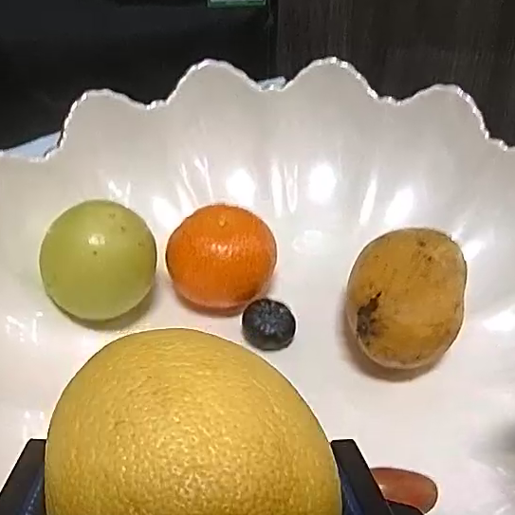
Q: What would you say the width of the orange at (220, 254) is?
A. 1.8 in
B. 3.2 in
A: A
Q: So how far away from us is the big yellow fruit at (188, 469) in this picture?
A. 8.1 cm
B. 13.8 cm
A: A
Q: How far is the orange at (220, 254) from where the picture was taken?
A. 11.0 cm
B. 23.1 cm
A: B
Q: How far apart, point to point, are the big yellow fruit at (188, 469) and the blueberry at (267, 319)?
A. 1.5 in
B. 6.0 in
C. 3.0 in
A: B
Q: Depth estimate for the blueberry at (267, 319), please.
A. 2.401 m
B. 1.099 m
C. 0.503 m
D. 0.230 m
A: D
